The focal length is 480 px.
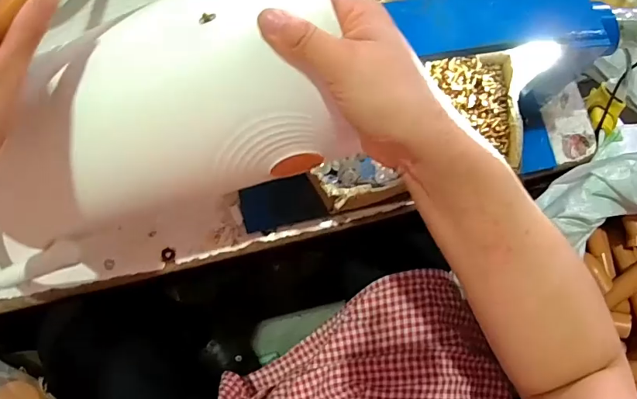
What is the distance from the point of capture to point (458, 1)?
33.9 cm

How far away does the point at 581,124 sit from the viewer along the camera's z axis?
1.702 feet

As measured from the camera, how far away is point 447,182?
26.3cm

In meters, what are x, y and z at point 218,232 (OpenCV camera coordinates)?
(-0.102, 0.034, 0.481)

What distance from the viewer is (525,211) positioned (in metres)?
0.269

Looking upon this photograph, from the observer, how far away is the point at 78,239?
33.5 centimetres

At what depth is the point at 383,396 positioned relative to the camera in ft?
1.684

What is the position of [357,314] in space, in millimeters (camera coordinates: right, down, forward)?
(50, 140, 579)

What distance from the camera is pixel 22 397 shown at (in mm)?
536

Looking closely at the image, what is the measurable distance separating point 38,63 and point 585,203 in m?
0.486

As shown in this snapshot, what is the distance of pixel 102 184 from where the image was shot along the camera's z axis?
0.975 feet

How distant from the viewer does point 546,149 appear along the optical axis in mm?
494

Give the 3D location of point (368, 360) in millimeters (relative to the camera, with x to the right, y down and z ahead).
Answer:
(63, 186, 541)
